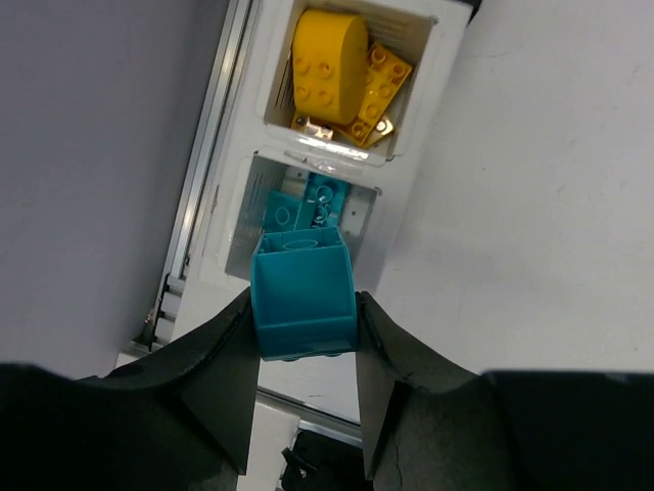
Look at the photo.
Prompt: Which is farther out, the point at [360, 28] or the point at [423, 255]?
Response: In this photo, of the point at [360, 28] and the point at [423, 255], the more distant one is the point at [423, 255].

Prompt: The white container at [434, 83] is how far from the camera? A rough figure will do.
Response: The distance from the camera to the white container at [434, 83] is 8 inches.

Prompt: Would you say the point at [123, 404] is behind the point at [135, 50], depth-wise, from the camera's view? Reply YES or NO.
Response: NO

Prompt: Depth ordering question: the point at [613, 114] in front of the point at [469, 386] relative to the camera? Reply YES or NO.
Response: NO

